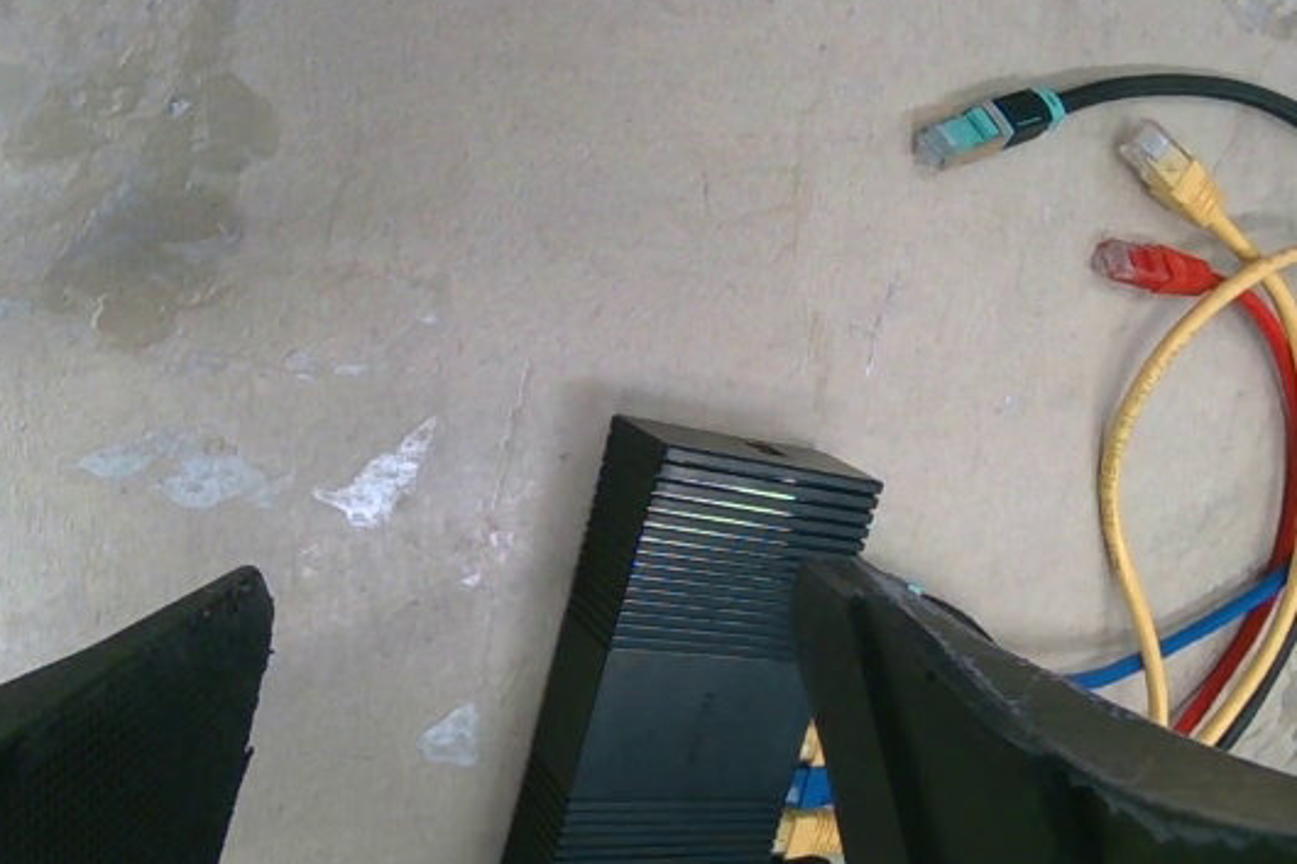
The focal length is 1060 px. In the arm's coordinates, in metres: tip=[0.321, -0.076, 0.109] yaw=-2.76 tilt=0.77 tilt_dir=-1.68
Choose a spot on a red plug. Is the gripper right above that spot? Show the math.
Red plug: pixel (1144, 263)
Where the gripper would land: (384, 438)
Offset right in the picture ≈ 0.235 m
Offset up in the picture ≈ 0.038 m
Picture right, in the arm's axes = (cos(yaw), sin(yaw)) = (cos(-2.76), sin(-2.76)) = (-0.928, -0.372)
Picture up, in the arm's axes = (-sin(yaw), cos(yaw)) = (0.372, -0.928)
Move = offset right · picture right + offset up · picture up = 0.235 · (-0.928, -0.372) + 0.038 · (0.372, -0.928) = (-0.204, -0.123) m
New position = tip + move = (0.321, -0.076) + (-0.204, -0.123) = (0.117, -0.199) m
Distance to move = √((-0.204)² + (-0.123)²) = 0.238 m
Lined up (within 0.02 m)? 0.238 ≥ 0.02, so no
